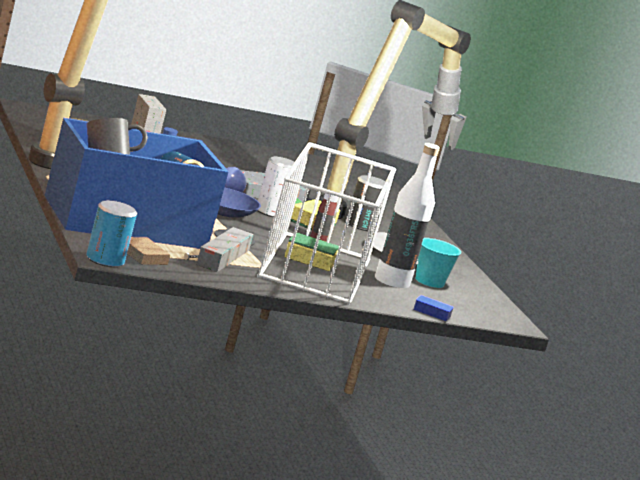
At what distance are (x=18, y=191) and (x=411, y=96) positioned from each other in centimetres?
158.9

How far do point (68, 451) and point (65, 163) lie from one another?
118.6 centimetres

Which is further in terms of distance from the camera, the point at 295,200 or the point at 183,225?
the point at 295,200

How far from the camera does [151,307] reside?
19.727 feet

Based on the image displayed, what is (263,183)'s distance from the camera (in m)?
4.297

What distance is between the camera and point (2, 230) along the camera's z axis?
632.7cm

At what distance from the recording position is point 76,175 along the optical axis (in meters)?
3.814

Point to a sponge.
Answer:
[306, 252]

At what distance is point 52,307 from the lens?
578.5 centimetres

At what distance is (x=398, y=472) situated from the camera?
5.297m

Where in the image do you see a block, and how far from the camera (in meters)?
(433, 308), 3.930 meters

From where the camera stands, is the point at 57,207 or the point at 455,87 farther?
the point at 455,87

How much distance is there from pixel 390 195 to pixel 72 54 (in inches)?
38.50

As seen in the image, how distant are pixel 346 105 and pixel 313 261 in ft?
6.556

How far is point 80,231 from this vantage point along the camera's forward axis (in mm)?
3845

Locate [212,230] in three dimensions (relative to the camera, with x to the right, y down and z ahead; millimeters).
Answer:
(-217, -19, 3939)

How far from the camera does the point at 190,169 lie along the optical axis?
3.875 meters

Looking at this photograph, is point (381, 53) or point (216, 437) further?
point (216, 437)

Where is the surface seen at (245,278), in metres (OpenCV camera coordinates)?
(-0.147, 0.076, 3.847)
